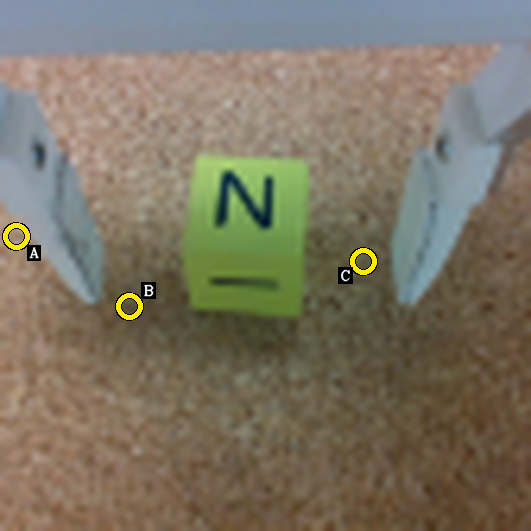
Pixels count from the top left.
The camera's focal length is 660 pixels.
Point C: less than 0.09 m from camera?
no
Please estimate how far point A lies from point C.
around 0.116 m
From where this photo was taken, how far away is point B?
around 0.210 m
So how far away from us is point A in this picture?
around 0.223 m
